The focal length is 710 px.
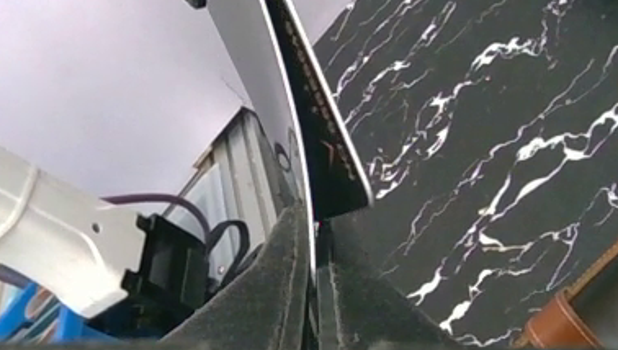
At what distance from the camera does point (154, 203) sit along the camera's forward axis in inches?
34.22

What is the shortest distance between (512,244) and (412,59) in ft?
0.756

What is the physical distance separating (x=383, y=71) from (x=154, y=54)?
0.259 metres

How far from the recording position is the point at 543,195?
42.3 centimetres

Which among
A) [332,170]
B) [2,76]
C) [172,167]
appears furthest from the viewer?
[172,167]

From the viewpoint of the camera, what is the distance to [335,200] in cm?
12.0

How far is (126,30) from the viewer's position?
0.724 meters

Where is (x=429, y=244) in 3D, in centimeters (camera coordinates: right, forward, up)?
(8.2, 48.2, -4.6)

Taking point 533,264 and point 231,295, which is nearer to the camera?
point 231,295

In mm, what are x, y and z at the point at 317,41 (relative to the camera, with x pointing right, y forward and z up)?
(10, 767, 146)

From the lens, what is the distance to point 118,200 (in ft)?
2.620

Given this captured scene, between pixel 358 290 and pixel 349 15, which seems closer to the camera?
pixel 358 290

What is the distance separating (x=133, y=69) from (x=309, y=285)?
68.9cm

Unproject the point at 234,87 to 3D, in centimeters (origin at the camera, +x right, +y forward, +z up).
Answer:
(-8.3, 79.0, 9.8)

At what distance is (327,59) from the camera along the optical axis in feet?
2.393

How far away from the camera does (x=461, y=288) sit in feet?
1.445

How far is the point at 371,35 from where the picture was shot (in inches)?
26.78

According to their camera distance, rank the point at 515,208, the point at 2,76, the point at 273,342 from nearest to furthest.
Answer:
1. the point at 273,342
2. the point at 515,208
3. the point at 2,76

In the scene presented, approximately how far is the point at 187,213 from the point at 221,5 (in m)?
0.690

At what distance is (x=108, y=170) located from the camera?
825 mm

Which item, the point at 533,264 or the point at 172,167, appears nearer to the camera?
the point at 533,264

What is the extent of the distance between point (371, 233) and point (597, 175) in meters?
0.186

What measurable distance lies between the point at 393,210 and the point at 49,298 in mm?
375
